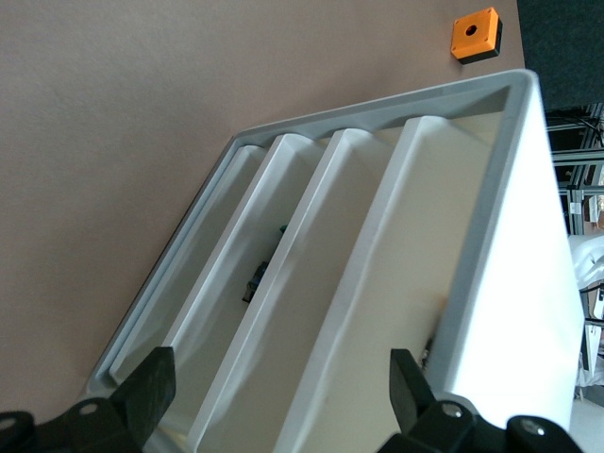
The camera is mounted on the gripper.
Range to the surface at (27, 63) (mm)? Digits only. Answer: 269
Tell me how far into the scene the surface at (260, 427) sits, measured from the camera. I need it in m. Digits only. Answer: 0.226
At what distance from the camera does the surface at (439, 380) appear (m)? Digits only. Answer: 0.147
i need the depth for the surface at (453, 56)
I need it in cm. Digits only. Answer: 76.7
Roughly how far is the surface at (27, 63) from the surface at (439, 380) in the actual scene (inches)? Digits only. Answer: 13.4
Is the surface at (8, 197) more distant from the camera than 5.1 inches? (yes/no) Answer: yes
